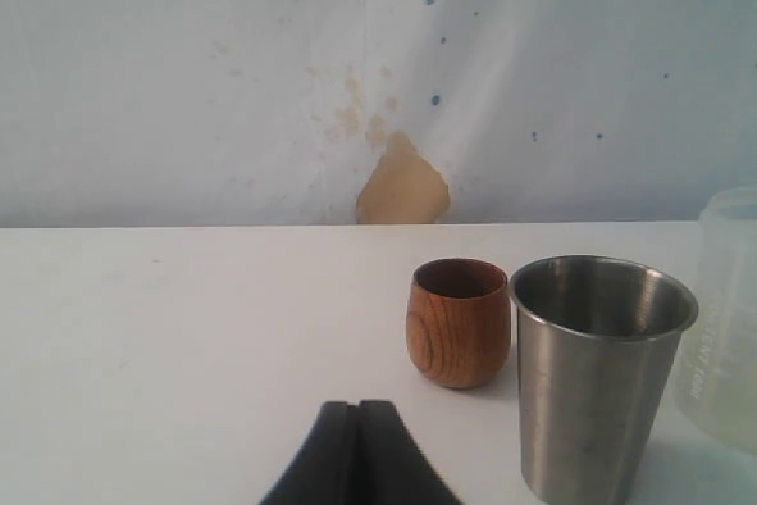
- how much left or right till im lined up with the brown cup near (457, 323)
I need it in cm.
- Right 7.0 cm
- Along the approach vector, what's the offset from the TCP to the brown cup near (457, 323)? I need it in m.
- 0.267 m
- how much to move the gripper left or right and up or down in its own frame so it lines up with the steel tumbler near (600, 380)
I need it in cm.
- Right 11.6 cm; down 8.1 cm
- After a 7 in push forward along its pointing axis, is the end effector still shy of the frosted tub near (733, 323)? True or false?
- True
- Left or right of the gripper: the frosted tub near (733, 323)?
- Right
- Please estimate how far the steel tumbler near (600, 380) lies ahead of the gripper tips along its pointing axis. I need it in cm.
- 15.8 cm
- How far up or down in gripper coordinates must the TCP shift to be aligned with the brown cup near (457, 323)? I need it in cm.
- Down 10.4 cm
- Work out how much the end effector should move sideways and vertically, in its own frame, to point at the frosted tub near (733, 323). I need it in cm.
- Right 21.9 cm; down 8.5 cm
